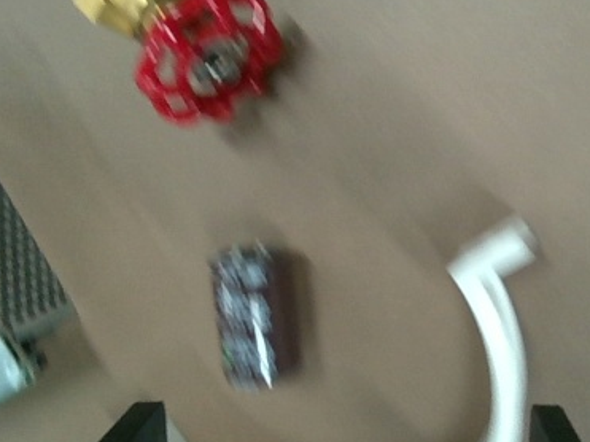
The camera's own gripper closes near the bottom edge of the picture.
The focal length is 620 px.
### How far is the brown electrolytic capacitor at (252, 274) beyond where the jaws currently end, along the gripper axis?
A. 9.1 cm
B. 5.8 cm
B

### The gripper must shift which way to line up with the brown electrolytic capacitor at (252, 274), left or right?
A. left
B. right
A

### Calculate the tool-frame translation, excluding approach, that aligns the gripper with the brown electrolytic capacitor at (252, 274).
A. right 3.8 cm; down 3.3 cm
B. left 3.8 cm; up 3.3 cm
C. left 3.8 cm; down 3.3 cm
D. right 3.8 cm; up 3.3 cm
B

